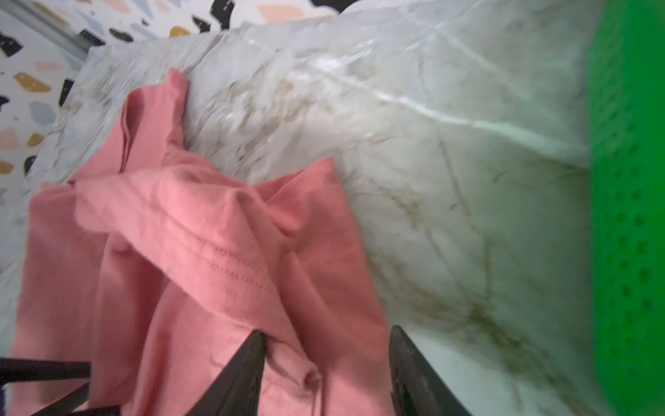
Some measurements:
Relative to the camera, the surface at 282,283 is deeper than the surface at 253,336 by 4.0cm.
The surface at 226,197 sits 11.0cm from the camera.
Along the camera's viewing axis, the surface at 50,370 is 17.1cm out.
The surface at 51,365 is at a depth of 17.2cm.
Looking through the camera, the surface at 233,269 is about 10.0cm away.
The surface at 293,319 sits 11.9cm from the camera.
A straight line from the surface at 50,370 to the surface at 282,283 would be 19.9cm long.
